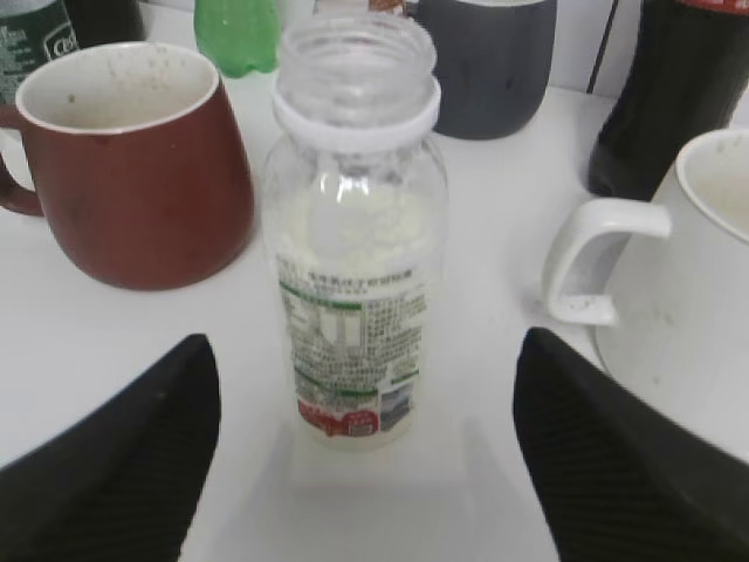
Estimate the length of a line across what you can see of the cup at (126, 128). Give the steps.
True size ≈ 10.8 cm
Opposite edges: (126, 43), (126, 287)
Size in the image = 287 - 43 = 244 px
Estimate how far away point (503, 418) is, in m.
0.215
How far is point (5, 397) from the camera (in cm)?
21.6
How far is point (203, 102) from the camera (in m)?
0.223
